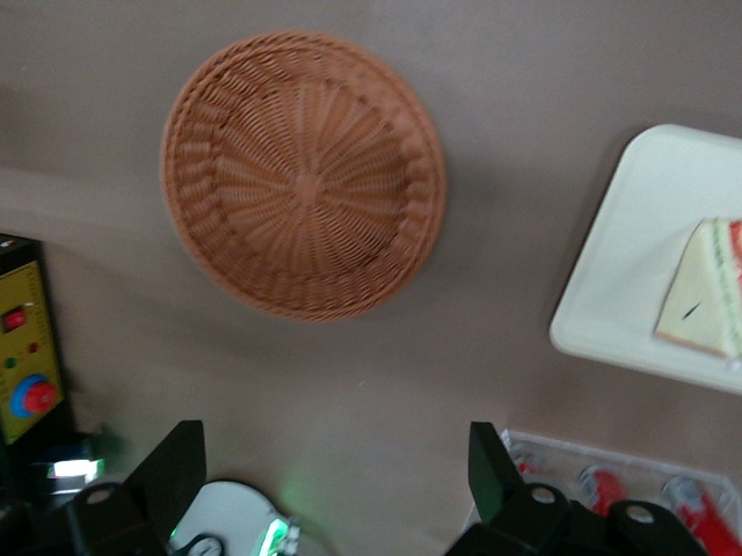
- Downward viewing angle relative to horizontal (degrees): 65
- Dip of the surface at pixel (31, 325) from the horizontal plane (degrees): 90
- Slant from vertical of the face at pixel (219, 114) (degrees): 34
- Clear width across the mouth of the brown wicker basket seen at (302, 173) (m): 0.28
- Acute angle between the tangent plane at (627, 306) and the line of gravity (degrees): 90
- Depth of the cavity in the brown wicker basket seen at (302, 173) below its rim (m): 0.04
